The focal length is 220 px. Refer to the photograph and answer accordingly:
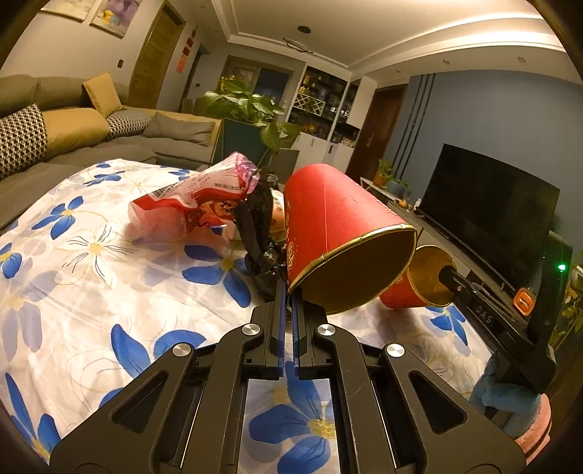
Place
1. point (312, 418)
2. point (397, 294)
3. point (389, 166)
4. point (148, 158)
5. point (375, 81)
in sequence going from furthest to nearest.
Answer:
point (375, 81)
point (389, 166)
point (148, 158)
point (397, 294)
point (312, 418)

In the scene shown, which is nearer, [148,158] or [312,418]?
[312,418]

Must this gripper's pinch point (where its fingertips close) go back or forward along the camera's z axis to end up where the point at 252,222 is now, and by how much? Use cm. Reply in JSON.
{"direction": "forward", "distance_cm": 8.9}

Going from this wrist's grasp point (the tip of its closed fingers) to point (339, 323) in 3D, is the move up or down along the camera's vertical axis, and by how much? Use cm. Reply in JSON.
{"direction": "down", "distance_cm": 6.2}

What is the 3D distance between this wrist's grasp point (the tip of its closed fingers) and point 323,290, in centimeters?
2.1

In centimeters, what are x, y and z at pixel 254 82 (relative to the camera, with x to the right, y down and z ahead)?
(-79.4, -339.6, 417.3)

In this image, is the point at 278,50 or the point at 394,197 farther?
the point at 278,50

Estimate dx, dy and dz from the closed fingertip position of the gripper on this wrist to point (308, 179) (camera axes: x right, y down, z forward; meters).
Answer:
(0.013, -0.070, 0.014)

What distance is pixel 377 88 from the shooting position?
368.6cm

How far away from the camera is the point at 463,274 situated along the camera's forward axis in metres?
1.244

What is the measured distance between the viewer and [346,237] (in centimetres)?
8.9

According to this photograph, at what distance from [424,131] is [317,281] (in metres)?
3.187

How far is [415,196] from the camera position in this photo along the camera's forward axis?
2455 mm

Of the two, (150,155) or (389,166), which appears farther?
(389,166)

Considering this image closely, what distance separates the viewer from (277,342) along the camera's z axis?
7.0 centimetres

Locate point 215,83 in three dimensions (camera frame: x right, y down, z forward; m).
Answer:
(-1.677, -3.404, 4.030)

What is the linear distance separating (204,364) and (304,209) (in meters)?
0.091

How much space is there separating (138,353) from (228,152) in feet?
1.834

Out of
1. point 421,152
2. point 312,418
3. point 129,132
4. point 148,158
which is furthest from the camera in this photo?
point 421,152

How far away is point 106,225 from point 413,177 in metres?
3.056

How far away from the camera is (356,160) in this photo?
4.215 metres

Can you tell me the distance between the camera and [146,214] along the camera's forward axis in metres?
0.190

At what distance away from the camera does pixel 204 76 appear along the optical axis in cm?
388.3

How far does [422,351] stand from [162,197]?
321mm

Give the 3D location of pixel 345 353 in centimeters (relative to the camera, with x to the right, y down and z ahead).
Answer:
(1.8, 3.8, 6.2)

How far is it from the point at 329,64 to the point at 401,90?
197.0cm

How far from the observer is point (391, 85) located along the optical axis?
3.206m
